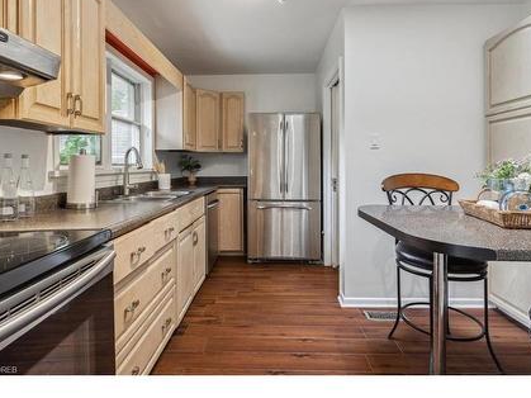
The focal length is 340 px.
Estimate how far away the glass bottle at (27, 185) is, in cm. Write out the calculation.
Endpoints: (26, 154), (26, 217)
Physical size ≈ 30.2 cm
Size in the image = 217 − 154 = 63 px
Depth = focal length × physical size ÷ size in the image = 340 × 30.2 ÷ 63 = 163.0 cm
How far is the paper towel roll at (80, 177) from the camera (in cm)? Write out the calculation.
Endpoints: (81, 153), (80, 209)
Physical size ≈ 30.3 cm
Size in the image = √((81 − 80)² + (209 − 153)²) = 56 px
Depth = focal length × physical size ÷ size in the image = 340 × 30.3 ÷ 56 = 184.0 cm
